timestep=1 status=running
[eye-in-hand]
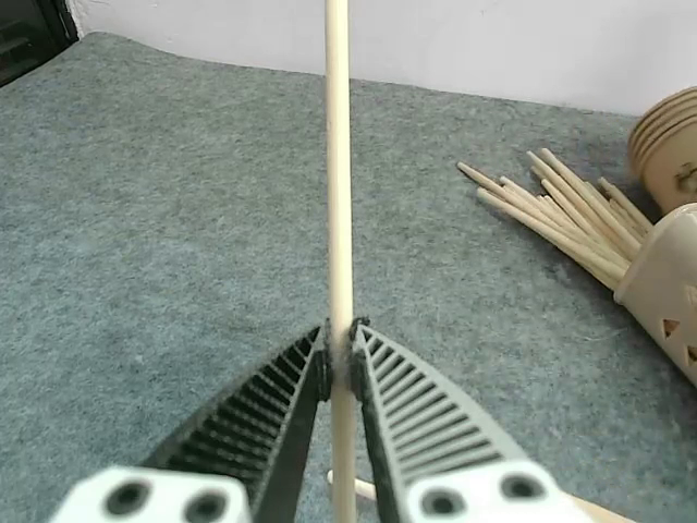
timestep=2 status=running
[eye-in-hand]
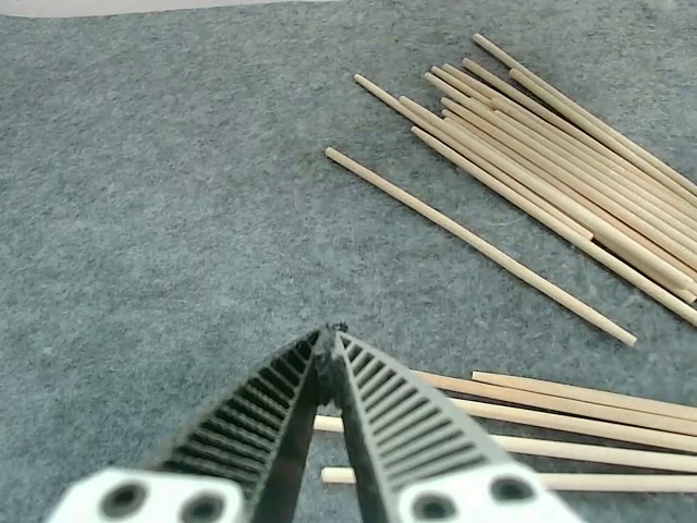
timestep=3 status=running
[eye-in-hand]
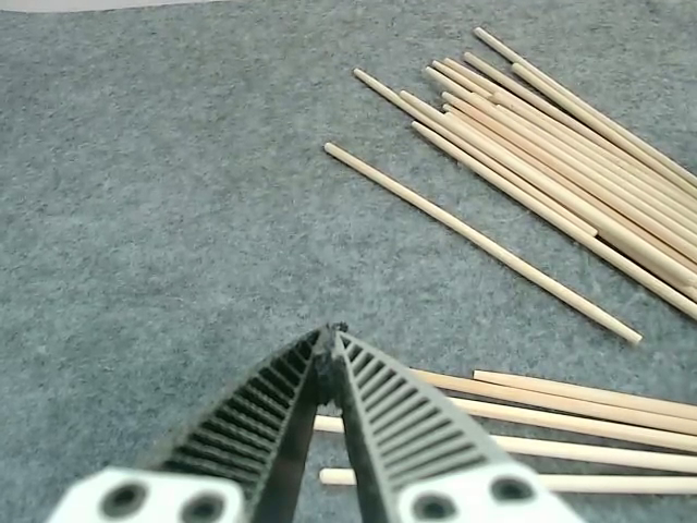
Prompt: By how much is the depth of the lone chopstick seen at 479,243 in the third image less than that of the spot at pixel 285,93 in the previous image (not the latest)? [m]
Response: 0.104 m

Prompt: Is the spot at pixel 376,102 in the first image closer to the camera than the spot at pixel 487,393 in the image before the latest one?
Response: no

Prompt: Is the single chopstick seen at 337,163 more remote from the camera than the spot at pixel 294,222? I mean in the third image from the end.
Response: no

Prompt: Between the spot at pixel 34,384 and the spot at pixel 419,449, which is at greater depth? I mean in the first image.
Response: the spot at pixel 34,384

